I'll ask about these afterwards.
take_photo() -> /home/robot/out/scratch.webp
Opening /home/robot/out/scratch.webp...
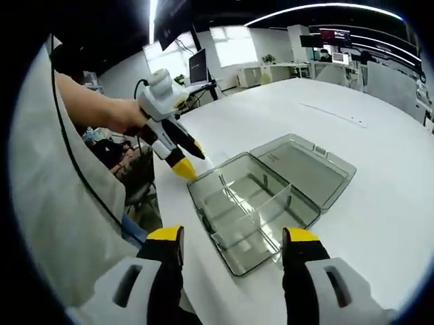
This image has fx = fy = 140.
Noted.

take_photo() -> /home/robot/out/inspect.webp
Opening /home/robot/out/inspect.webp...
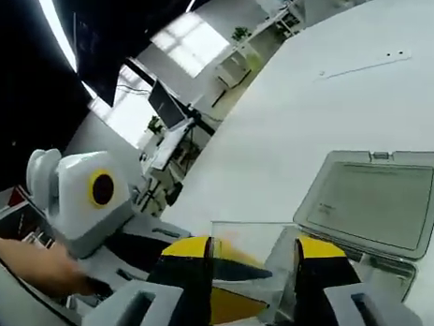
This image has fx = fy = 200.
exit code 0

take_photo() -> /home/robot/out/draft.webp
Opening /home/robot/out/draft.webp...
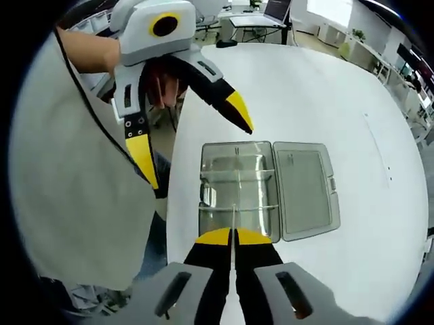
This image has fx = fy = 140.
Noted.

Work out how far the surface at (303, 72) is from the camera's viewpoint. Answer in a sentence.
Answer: Measured from the camera, the surface at (303, 72) is 38.3 centimeters away.
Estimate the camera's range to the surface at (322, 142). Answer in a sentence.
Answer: The estimated depth of the surface at (322, 142) from the camera is 27.3 centimeters.
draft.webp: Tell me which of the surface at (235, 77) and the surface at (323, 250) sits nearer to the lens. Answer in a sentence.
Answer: Comparing the surface at (235, 77) with the surface at (323, 250), the nearer to the camera is the surface at (323, 250).
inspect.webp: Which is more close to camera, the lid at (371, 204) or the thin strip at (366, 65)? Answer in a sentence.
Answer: From the camera's viewpoint, the closer of the lid at (371, 204) and the thin strip at (366, 65) is the lid.
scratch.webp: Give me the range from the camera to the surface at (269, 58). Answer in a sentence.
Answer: The z-distance from the camera to the surface at (269, 58) is 316.1 centimeters.
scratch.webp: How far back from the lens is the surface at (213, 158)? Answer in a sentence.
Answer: The camera sees the surface at (213, 158) at a depth of 33.9 centimeters.
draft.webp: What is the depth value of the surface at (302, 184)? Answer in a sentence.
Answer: Seen from the camera, the surface at (302, 184) lies at a depth of 22.9 centimeters.
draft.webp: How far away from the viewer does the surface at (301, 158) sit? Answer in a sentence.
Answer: The camera sees the surface at (301, 158) at a depth of 24.1 centimeters.
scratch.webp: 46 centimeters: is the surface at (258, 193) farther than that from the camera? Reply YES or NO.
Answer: NO
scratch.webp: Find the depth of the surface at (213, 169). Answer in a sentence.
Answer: The surface at (213, 169) is at a depth of 23.5 centimeters.
